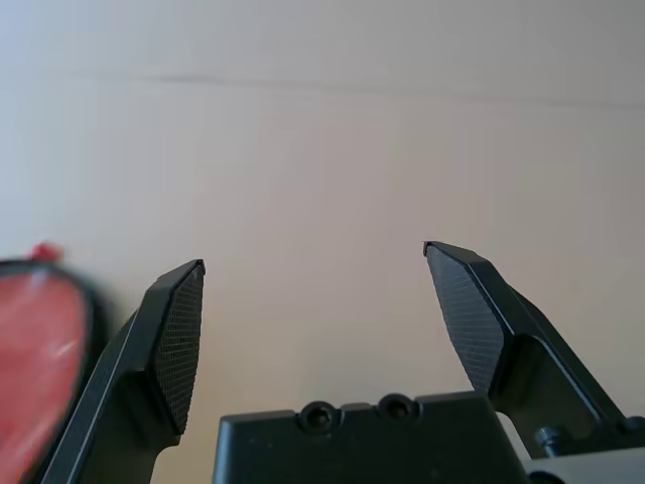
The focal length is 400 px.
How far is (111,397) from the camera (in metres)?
0.073

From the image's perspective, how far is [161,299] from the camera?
9.8cm

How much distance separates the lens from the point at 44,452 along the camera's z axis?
0.214 m

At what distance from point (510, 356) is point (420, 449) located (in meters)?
0.038

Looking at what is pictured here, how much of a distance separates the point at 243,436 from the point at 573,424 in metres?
0.059

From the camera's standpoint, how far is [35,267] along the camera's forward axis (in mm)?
287

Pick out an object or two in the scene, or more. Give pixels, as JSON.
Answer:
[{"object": "case", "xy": [40, 334]}]

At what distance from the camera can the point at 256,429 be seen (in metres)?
0.062

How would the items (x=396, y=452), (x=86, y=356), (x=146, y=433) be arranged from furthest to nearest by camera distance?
(x=86, y=356), (x=146, y=433), (x=396, y=452)

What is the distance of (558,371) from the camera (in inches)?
2.94

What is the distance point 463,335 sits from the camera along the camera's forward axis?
0.347 feet

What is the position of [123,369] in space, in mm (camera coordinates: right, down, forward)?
(-38, 25, 78)

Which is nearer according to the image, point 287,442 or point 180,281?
point 287,442

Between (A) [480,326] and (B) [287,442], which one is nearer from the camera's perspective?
(B) [287,442]

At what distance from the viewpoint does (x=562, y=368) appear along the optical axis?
7.4 centimetres

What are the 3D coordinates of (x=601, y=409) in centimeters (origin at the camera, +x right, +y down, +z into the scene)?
(4.8, 2.8, 6.6)

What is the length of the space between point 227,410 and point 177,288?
152 mm
